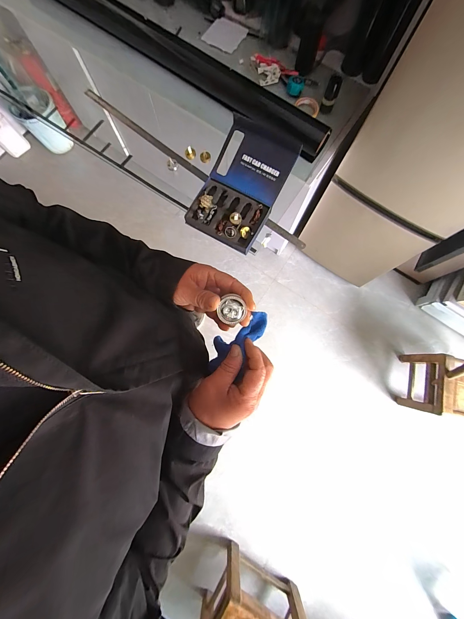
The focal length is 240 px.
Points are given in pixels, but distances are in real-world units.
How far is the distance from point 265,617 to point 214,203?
1.650m

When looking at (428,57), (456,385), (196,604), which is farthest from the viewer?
(196,604)

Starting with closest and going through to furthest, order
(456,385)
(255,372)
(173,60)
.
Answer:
(255,372), (173,60), (456,385)

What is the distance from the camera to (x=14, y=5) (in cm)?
101.8

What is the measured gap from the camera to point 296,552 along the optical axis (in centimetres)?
121.8

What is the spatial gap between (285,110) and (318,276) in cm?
93.4

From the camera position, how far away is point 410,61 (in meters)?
0.807

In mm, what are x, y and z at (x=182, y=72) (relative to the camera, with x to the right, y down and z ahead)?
(-198, -950, 956)

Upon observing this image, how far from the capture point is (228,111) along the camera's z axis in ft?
3.112

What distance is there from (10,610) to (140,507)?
0.109 m

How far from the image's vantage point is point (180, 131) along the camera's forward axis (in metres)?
1.036

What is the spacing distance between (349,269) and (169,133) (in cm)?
116.8

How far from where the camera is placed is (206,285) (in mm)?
340

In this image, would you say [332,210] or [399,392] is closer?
[332,210]

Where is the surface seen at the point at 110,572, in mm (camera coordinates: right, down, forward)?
(-98, 211, 192)

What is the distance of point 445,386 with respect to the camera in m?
1.074

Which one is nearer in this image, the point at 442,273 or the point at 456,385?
the point at 456,385

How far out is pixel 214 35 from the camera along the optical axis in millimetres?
1009

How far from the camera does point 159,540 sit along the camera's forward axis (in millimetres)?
303

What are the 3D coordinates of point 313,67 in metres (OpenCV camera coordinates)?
(0.333, -0.984, 0.970)

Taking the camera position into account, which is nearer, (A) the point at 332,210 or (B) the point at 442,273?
(A) the point at 332,210

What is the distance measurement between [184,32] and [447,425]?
274.3 cm

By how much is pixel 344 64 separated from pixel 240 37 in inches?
17.41
